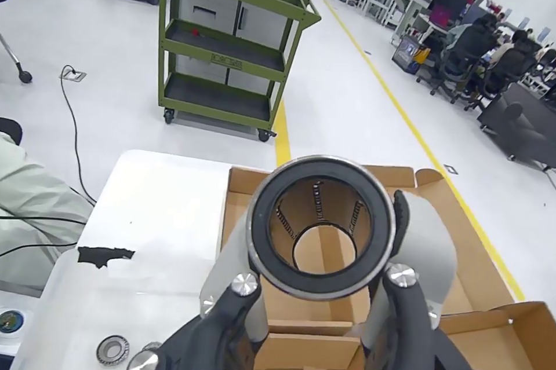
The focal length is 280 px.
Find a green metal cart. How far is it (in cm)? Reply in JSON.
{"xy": [182, 91], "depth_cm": 158.8}
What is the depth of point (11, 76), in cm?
140.8
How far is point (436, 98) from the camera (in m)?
3.53
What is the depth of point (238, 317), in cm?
8.2
